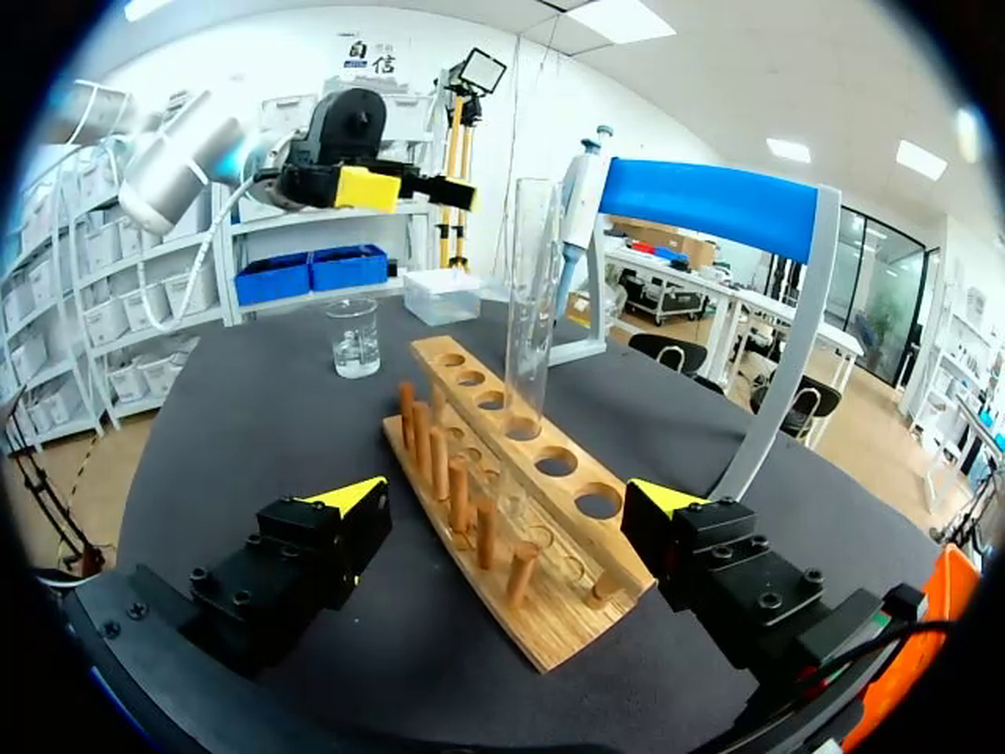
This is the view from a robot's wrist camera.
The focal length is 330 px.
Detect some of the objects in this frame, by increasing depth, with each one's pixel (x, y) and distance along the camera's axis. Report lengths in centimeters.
1. wooden test tube rack: [533, 527], 19.6 cm
2. glass beaker: [354, 321], 33.5 cm
3. clear plastic box: [446, 296], 52.3 cm
4. black chair: [683, 357], 107.0 cm
5. blue plastic bin: [286, 275], 134.1 cm
6. blue plastic bin: [355, 266], 152.2 cm
7. white metal shelf: [391, 286], 170.2 cm

